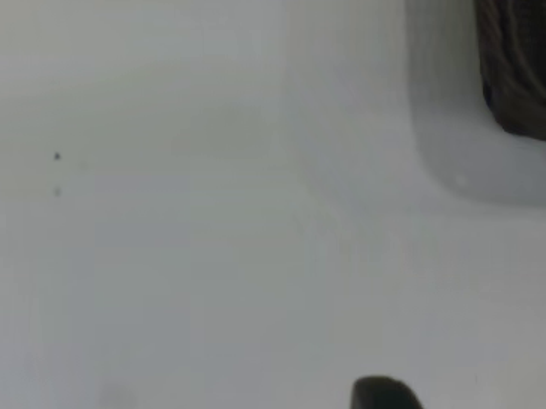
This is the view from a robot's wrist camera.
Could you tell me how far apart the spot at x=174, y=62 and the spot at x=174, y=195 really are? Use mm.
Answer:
That's roughly 79 millimetres.
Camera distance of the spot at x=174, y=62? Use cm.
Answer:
Looks like 50.9 centimetres.
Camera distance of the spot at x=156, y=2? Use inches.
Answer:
Roughly 20.5 inches.
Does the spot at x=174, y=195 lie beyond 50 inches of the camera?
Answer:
no
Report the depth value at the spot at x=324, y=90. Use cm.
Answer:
Close to 50.9 centimetres.
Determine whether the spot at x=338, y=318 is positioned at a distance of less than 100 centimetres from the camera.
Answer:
yes
